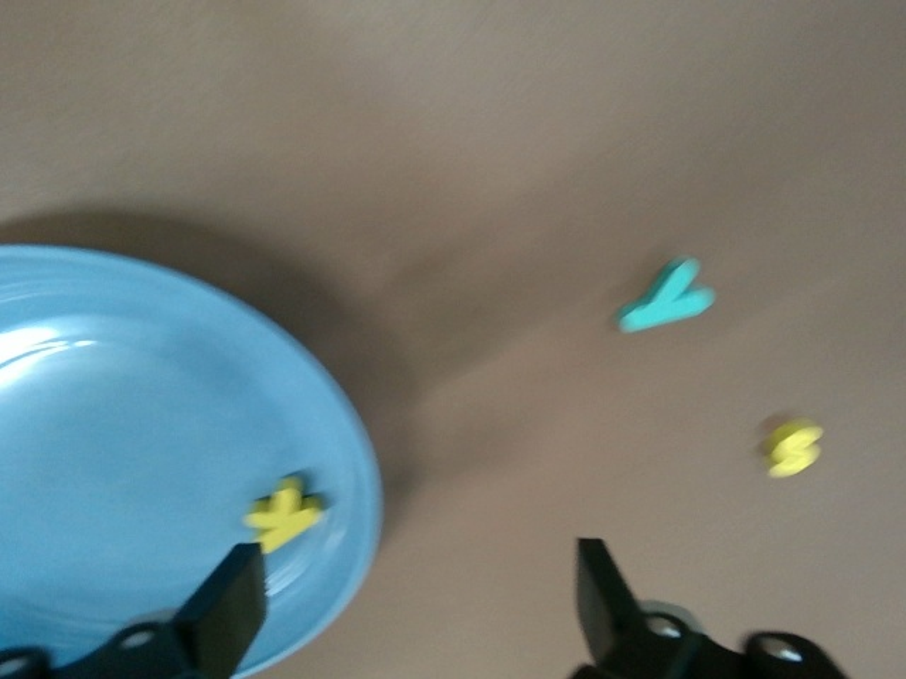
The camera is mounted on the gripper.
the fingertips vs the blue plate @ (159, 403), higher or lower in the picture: lower
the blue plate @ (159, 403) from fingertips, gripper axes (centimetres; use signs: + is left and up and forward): 10, 4, 4
